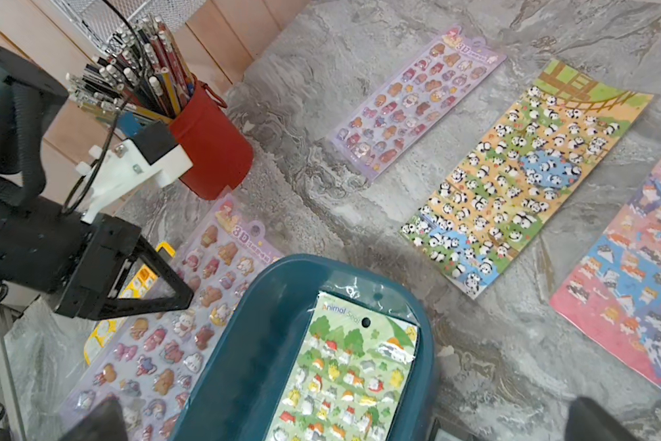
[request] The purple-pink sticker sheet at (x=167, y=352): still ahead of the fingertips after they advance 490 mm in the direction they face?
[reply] nope
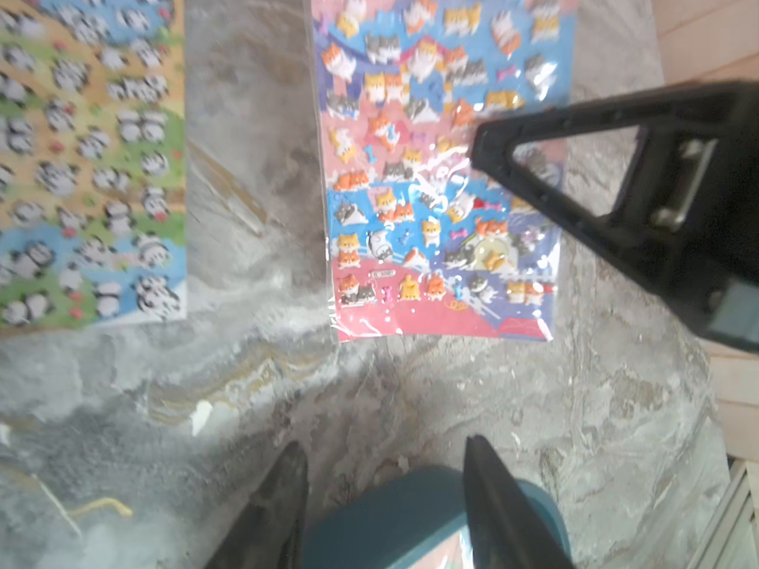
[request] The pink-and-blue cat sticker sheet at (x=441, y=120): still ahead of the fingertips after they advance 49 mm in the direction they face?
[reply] yep
